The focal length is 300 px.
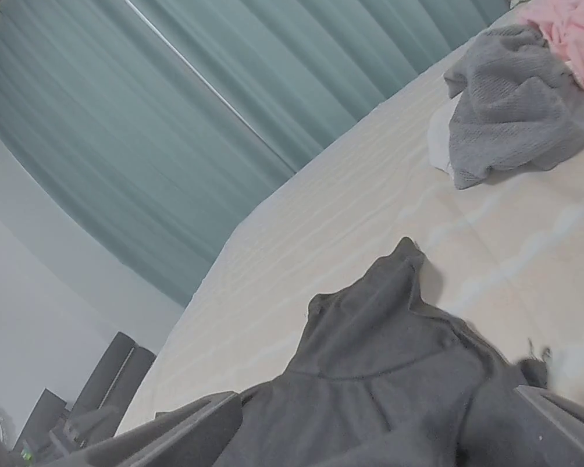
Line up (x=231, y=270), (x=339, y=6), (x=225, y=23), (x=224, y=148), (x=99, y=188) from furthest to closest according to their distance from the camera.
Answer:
(x=99, y=188) → (x=224, y=148) → (x=225, y=23) → (x=339, y=6) → (x=231, y=270)

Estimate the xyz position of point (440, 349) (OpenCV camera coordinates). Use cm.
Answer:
(8.9, 7.3, 16.3)

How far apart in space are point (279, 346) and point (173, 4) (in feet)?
5.449

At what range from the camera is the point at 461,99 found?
27.3 cm

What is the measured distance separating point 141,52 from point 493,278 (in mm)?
1865

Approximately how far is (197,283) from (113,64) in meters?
1.552

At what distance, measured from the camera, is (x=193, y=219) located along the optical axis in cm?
196.7

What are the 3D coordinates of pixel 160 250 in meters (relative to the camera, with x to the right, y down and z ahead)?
(-0.965, 0.120, 2.202)

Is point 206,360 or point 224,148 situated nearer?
point 206,360

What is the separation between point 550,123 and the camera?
17.5 cm

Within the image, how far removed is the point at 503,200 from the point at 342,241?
0.226m

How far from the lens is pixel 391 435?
142mm

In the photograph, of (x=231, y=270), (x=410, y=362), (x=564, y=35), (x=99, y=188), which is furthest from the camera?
(x=99, y=188)

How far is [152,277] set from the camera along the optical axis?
2.395m

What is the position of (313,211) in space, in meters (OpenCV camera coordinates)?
(0.044, -0.044, 0.619)

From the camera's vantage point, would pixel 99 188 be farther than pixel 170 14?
Yes

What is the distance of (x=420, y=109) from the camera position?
22.91 inches

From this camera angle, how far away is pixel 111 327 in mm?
2094

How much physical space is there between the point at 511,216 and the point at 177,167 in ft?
6.025

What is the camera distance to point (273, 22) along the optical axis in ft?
4.057

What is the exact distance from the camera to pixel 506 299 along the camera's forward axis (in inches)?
5.86

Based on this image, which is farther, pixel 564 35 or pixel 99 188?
pixel 99 188

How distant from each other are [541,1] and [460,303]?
38.0cm
